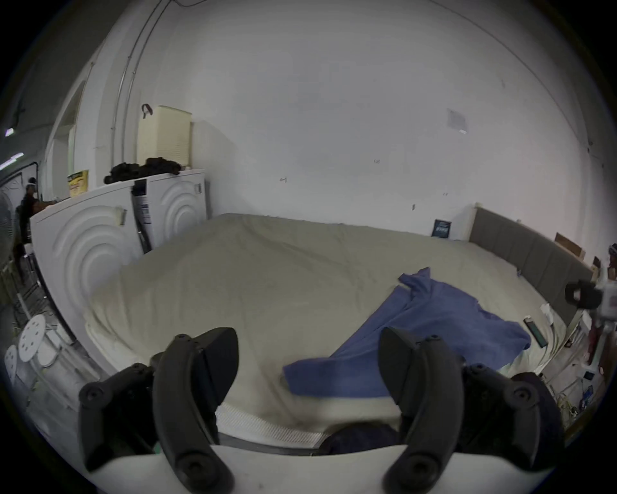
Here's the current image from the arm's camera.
distance from camera to the spot at pixel <332, 96>?
97.6 cm.
How far does the spot at pixel <283, 330> lie from the point of view of this shot?
38.5 cm.
Report the depth value at the spot at pixel <294, 180>.
124.9 cm.
Given the spot at pixel <148, 269> and the spot at pixel <418, 186>, return the one farther from the camera.
The spot at pixel <418, 186>.
